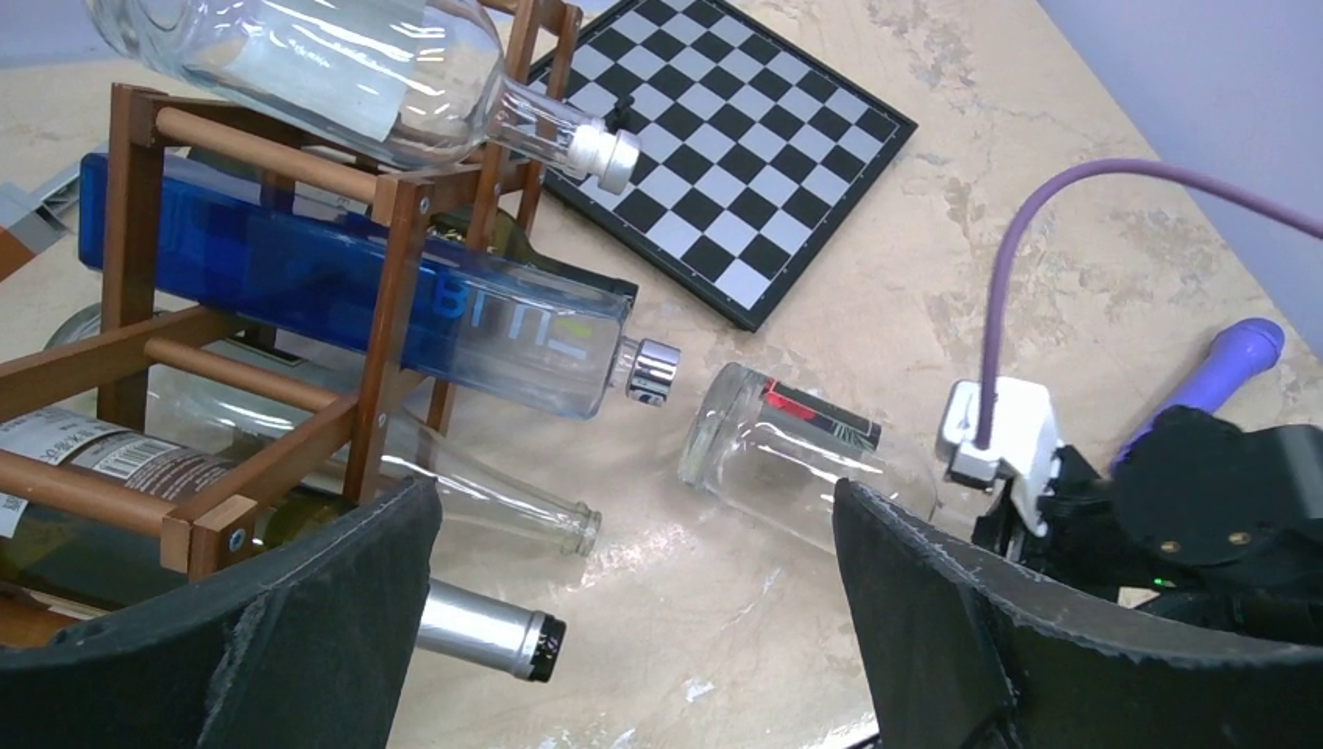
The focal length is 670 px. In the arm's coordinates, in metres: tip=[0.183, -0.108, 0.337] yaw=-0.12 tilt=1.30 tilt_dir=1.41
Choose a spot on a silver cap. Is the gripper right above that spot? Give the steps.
Silver cap: pixel (654, 367)
Spot straight below the gripper: (578, 635)
Gap right in the image ≈ 0.027 m
Gap up in the image ≈ 0.119 m
Image right, in the arm's axes = (cos(yaw), sin(yaw)) = (cos(-0.12), sin(-0.12)) = (0.993, -0.120)
Image up, in the arm's axes = (-sin(yaw), cos(yaw)) = (0.120, 0.993)
Move = gap right * image right + gap up * image up = 0.027 * (0.993, -0.120) + 0.119 * (0.120, 0.993) = (0.041, 0.115) m
New position = tip + move = (0.183, -0.108) + (0.041, 0.115) = (0.224, 0.007) m
Distance to move = sqrt(0.041^2 + 0.115^2) = 0.122 m
Lined up (within 0.02 m)? 0.122 >= 0.02, so no
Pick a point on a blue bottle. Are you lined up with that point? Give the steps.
Blue bottle: pixel (517, 331)
Spot straight below the gripper: (578, 635)
Gap right in the image ≈ -0.045 m
Gap up in the image ≈ 0.130 m
Image right, in the arm's axes = (cos(yaw), sin(yaw)) = (cos(-0.12), sin(-0.12)) = (0.993, -0.120)
Image up, in the arm's axes = (-sin(yaw), cos(yaw)) = (0.120, 0.993)
Move = gap right * image right + gap up * image up = -0.045 * (0.993, -0.120) + 0.130 * (0.120, 0.993) = (-0.029, 0.134) m
New position = tip + move = (0.183, -0.108) + (-0.029, 0.134) = (0.154, 0.026) m
Distance to move = sqrt((-0.029)^2 + 0.134^2) = 0.137 m
Lined up (within 0.02 m)? 0.137 >= 0.02, so no
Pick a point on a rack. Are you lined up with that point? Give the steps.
Rack: pixel (158, 120)
Spot straight below the gripper: (578, 635)
Gap right in the image ≈ -0.193 m
Gap up in the image ≈ 0.175 m
Image right, in the arm's axes = (cos(yaw), sin(yaw)) = (cos(-0.12), sin(-0.12)) = (0.993, -0.120)
Image up, in the arm's axes = (-sin(yaw), cos(yaw)) = (0.120, 0.993)
Move = gap right * image right + gap up * image up = -0.193 * (0.993, -0.120) + 0.175 * (0.120, 0.993) = (-0.171, 0.197) m
New position = tip + move = (0.183, -0.108) + (-0.171, 0.197) = (0.012, 0.089) m
Distance to move = sqrt((-0.171)^2 + 0.197^2) = 0.261 m
Lined up (within 0.02 m)? 0.261 >= 0.02, so no
